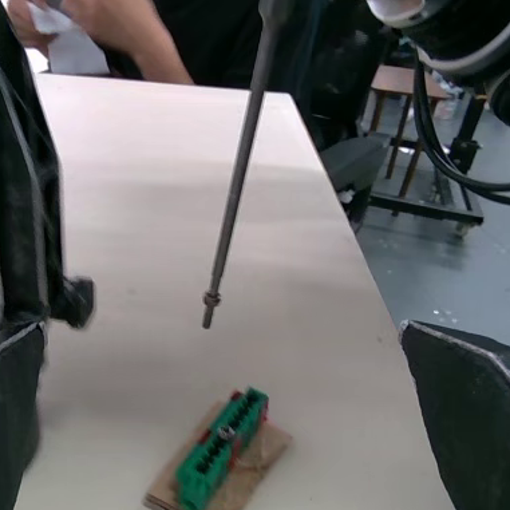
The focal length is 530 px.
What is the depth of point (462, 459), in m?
0.081
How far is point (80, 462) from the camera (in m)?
0.178
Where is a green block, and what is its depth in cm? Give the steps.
Pixel: (234, 427)
Edges: (202, 438), (234, 459)
Apparent span = sqrt((234 - 202)**2 + (459 - 438)**2) = 38 px
Physical span ~ 1.2 cm
Distance from the camera = focal length * physical span / apparent span = 530 * 1.2 / 38 = 16.7 cm
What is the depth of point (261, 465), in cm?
17.7
